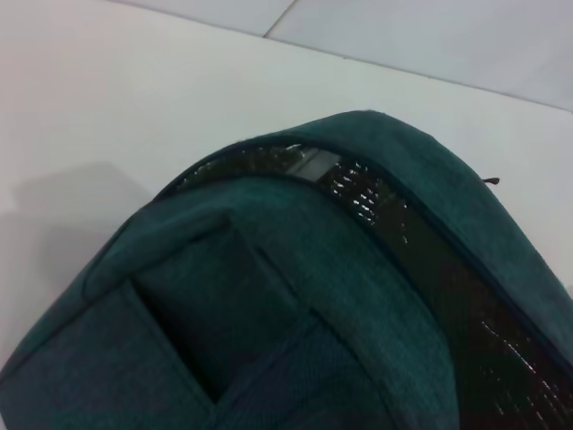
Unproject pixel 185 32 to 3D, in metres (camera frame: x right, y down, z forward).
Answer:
(-0.074, -0.134, 0.419)

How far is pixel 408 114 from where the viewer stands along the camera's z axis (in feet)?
1.874

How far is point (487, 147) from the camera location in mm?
648

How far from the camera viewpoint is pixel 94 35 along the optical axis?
1.197ft

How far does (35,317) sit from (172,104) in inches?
6.71

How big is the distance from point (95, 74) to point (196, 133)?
7.2cm

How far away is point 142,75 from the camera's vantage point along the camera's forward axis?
0.376 metres

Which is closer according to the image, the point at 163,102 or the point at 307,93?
the point at 163,102

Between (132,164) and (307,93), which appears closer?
(132,164)

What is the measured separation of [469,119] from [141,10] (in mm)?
397

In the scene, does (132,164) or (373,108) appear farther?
(373,108)

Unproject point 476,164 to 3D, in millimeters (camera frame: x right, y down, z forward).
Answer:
(203, -54, 615)

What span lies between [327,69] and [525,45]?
23.9 cm

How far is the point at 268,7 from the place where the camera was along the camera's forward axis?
0.438 meters

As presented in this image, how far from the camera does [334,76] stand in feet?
1.695

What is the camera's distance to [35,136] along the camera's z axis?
0.310 meters

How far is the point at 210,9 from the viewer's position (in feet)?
1.392

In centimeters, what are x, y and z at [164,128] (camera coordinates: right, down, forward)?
(-7.8, -5.6, 36.8)

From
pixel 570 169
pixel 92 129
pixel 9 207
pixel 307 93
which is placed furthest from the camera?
pixel 570 169

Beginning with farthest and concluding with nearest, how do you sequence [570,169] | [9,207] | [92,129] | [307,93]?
[570,169]
[307,93]
[92,129]
[9,207]

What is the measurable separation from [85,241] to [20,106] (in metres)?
0.083

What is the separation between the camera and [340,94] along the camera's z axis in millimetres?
511

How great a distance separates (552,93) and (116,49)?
608mm
